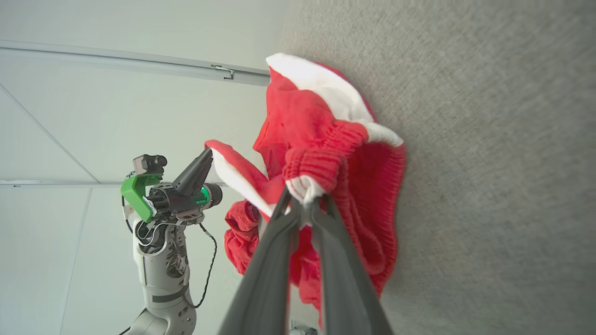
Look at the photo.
Which object, point (213, 31) or point (452, 320), has more distance to the camera?
1) point (213, 31)
2) point (452, 320)

1)

Need to know how much deeper point (186, 67) is than point (375, 77).
1) 23.0cm
2) 58.4cm
3) 36.6cm

2)

distance from camera to point (524, 83)?
1) 3.2cm
2) 6.8cm

2)

Can you tell how far point (463, 274) is from the camera?
1) 28.7cm
2) 9.7cm
3) 16.7cm

2)

Estimate the camera's range to point (55, 175).
1) 51.9cm
2) 102.2cm
3) 201.1cm
4) 395.7cm

2)

